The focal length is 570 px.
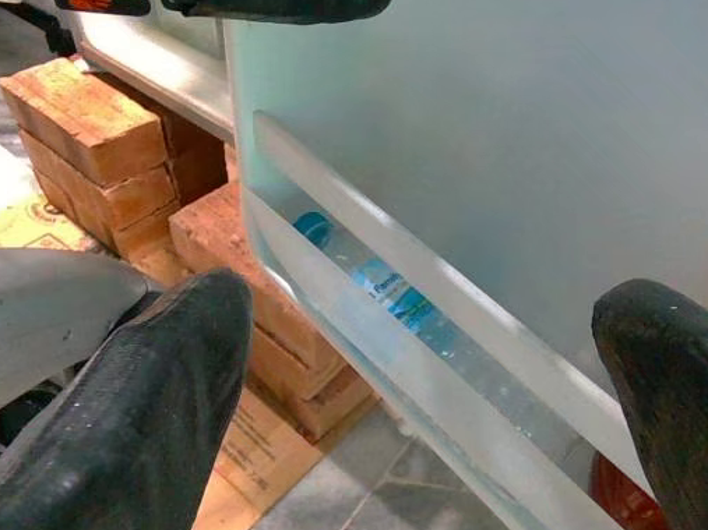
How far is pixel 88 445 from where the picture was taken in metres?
0.06

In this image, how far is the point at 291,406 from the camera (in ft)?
2.24

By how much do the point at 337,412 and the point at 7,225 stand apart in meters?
0.59

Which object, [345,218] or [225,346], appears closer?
[225,346]

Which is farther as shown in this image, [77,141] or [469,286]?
[77,141]

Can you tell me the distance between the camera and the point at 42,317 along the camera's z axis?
313 millimetres

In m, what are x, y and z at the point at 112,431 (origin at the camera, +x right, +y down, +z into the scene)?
(-0.025, 0.017, 0.059)

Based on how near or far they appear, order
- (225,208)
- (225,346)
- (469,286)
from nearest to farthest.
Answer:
1. (225,346)
2. (469,286)
3. (225,208)

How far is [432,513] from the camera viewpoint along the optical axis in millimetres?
624

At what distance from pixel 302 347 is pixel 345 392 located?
4.46 inches

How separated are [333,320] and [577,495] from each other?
0.16 metres

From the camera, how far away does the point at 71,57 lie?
799mm

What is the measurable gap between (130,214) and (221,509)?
15.70 inches

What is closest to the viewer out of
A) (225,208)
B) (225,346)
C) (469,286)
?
(225,346)

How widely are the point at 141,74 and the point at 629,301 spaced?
71.9 centimetres

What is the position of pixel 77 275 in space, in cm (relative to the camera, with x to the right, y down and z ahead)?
(-16.3, 0.6, 34.0)

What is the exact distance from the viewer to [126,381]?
2.53 inches

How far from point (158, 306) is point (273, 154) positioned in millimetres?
260

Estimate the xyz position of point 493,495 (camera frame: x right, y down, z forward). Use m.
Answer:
(0.069, 0.114, 0.271)

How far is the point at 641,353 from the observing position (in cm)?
8.1

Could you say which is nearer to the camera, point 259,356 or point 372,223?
point 372,223

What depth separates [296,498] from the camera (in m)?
0.64

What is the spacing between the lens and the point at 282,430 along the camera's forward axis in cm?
68.8
